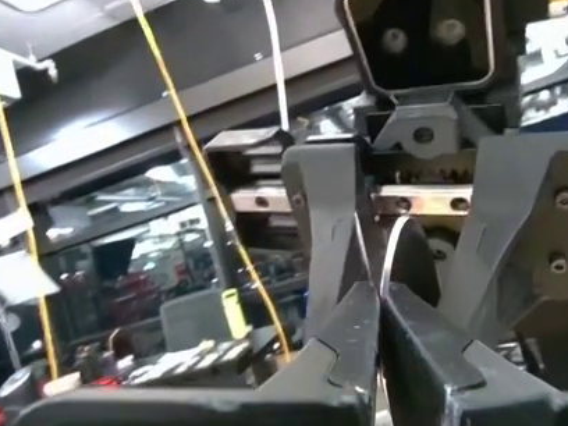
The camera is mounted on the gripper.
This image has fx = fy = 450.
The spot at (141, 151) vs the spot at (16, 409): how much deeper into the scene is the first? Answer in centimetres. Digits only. 170
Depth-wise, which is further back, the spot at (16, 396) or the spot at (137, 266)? spot at (137, 266)
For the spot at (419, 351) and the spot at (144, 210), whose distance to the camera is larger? spot at (144, 210)
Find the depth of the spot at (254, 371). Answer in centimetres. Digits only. 213
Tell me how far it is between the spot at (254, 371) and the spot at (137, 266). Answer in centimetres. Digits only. 200
